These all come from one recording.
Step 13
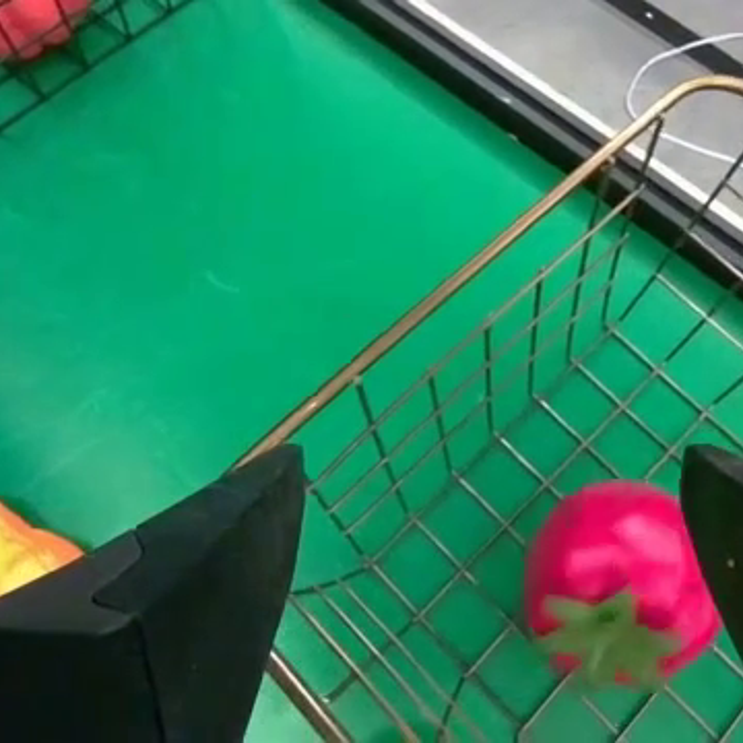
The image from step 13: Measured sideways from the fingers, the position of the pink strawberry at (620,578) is 4 cm right.
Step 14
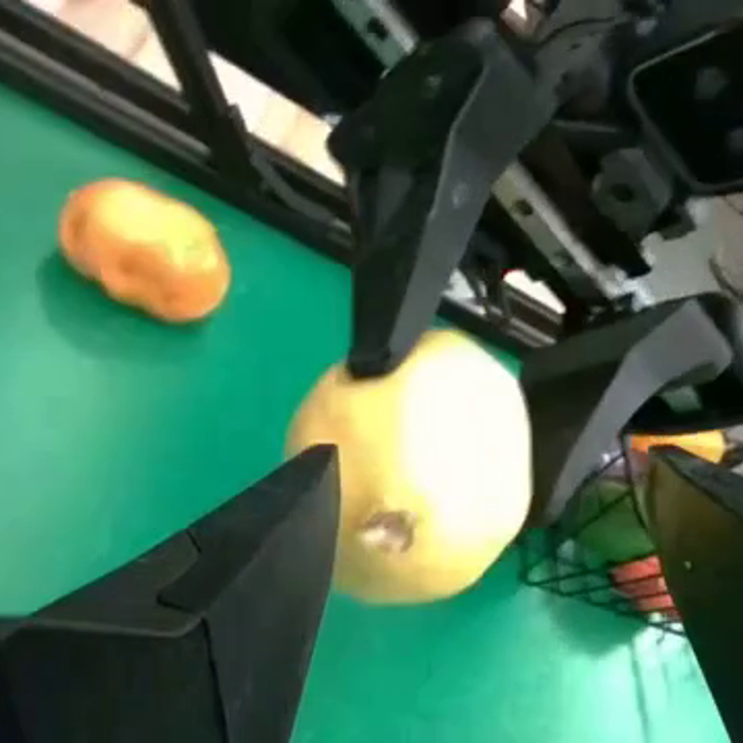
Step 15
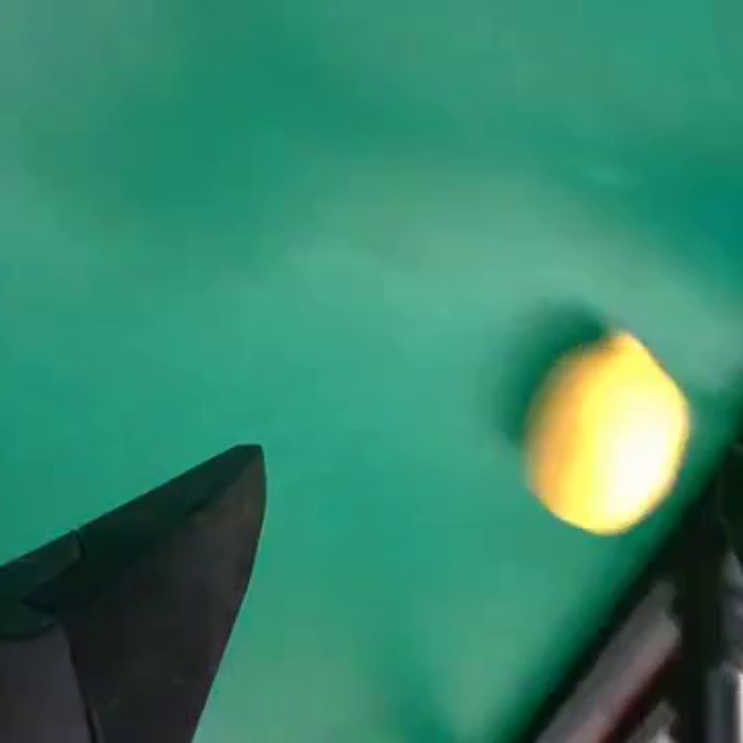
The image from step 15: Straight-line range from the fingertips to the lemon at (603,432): 12 cm.
